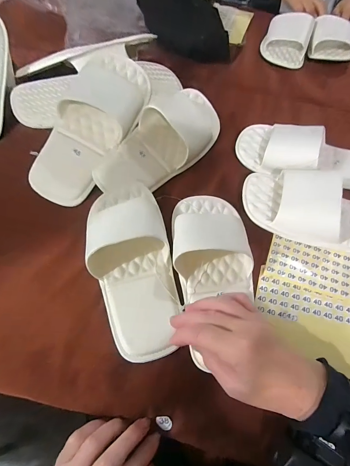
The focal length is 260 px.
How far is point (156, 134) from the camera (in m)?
0.357
